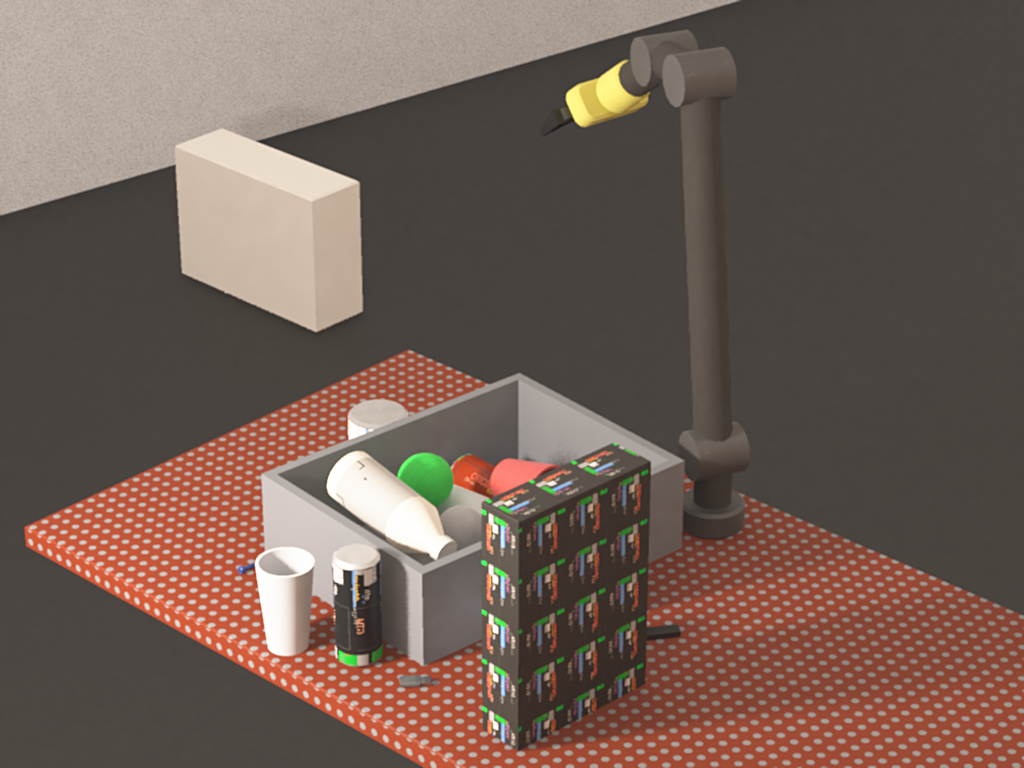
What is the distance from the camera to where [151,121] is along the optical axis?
20.958ft

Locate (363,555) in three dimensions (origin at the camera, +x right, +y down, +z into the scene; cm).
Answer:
(-16.4, 19.0, 314.2)

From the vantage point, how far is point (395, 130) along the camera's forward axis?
665.6 cm

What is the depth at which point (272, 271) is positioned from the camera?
573.2 centimetres

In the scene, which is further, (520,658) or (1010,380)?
(1010,380)

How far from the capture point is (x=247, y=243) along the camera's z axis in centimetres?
575.8

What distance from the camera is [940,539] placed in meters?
4.979

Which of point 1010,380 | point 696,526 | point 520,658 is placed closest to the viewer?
point 520,658

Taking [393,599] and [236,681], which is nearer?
[393,599]

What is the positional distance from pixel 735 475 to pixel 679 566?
181.5 cm

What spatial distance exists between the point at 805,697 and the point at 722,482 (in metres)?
0.371

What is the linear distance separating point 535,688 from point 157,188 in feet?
11.522

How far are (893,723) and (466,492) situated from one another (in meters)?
0.606

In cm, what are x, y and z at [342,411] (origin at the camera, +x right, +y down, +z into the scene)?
(-22.3, 3.6, 373.1)

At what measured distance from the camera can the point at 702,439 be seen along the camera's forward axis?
3392 millimetres

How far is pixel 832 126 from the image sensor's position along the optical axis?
668.0cm

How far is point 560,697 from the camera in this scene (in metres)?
3.057

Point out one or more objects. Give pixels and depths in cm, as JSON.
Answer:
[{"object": "can", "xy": [357, 605], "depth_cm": 314.4}, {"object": "ball", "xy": [462, 525], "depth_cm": 324.9}]
